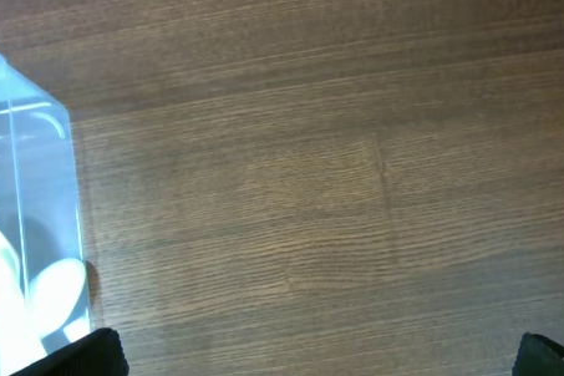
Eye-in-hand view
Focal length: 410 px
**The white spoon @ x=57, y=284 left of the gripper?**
Yep.

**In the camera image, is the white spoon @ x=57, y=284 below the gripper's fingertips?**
Nope.

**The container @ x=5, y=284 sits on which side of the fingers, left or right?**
Left.

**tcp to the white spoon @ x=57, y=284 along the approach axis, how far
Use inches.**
5.4in.

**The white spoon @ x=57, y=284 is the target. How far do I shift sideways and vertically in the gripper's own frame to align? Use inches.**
6.6in to the left, then 3.2in down.

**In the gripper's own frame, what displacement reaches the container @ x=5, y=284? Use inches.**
7.5in to the left, then 2.9in down, then 5.0in forward.

